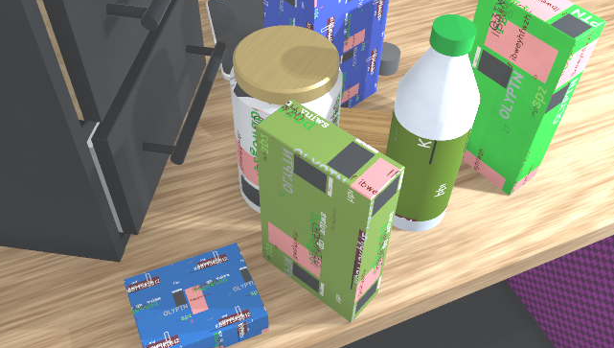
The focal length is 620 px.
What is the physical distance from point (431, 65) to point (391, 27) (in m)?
0.33

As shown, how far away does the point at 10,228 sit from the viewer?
0.50 metres

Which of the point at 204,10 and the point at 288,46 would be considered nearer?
the point at 288,46

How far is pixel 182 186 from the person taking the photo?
1.883 ft

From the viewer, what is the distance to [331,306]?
48.9 centimetres

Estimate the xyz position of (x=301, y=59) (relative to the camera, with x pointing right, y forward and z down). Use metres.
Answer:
(-0.004, 0.462, -0.084)

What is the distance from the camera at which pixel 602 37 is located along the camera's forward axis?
0.74 m

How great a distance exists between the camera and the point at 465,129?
46.1 cm

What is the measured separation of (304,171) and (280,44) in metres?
0.12

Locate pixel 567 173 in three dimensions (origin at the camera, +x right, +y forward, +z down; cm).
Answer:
(25.4, 59.6, -0.1)

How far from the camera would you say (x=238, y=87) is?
0.47m

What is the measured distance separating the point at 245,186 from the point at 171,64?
0.13 m

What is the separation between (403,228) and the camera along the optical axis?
545mm

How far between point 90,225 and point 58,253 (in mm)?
61

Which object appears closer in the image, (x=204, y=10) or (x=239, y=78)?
(x=239, y=78)

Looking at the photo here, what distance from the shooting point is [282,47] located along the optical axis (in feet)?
1.54
